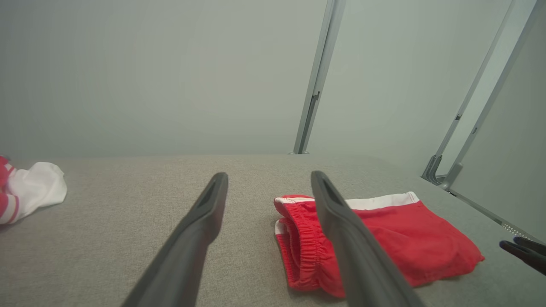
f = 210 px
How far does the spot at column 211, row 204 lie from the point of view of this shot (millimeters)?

Roughly 81 mm.

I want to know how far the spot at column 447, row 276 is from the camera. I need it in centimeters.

Somewhere near 25.6 cm.

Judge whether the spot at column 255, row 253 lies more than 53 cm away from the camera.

nope

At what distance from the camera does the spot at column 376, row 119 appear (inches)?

It's roughly 38.7 in from the lens.

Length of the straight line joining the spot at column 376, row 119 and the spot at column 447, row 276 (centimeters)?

It's about 84.9 cm.

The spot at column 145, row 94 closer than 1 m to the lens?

yep

